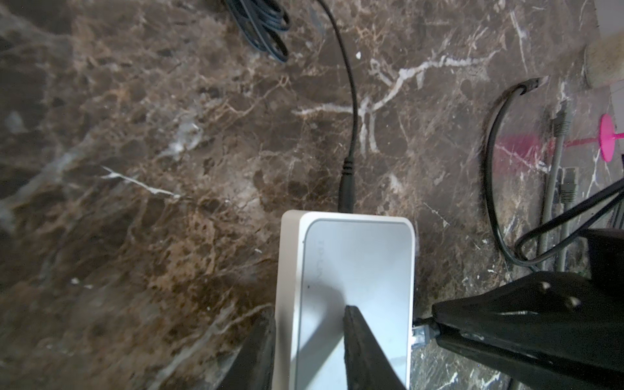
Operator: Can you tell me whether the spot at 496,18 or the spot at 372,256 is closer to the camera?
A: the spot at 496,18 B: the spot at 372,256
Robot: B
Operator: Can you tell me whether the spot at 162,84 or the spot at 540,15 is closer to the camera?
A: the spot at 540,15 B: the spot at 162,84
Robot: B
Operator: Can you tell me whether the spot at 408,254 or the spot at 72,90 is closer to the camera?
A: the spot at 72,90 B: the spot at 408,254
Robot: A
